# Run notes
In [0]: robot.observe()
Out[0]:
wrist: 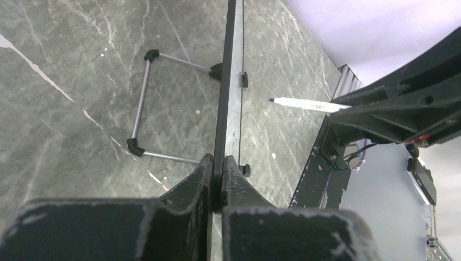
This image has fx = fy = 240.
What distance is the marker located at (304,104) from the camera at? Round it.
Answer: Approx. 9 inches
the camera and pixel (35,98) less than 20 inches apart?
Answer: Yes
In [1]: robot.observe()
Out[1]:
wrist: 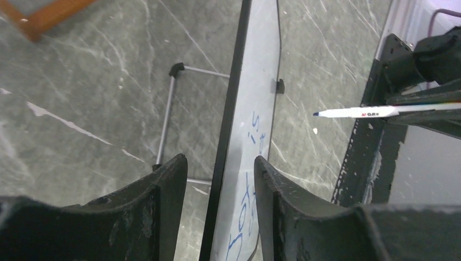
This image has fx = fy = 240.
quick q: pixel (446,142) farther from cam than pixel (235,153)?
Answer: Yes
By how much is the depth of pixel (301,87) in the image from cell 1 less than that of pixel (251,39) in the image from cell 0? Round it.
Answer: 3 inches
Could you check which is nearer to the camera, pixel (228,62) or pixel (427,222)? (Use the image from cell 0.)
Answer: Pixel (228,62)
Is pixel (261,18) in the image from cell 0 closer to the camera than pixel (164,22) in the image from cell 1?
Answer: No
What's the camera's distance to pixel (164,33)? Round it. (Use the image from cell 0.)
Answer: Approx. 14 inches
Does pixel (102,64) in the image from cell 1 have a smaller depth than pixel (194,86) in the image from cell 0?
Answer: Yes
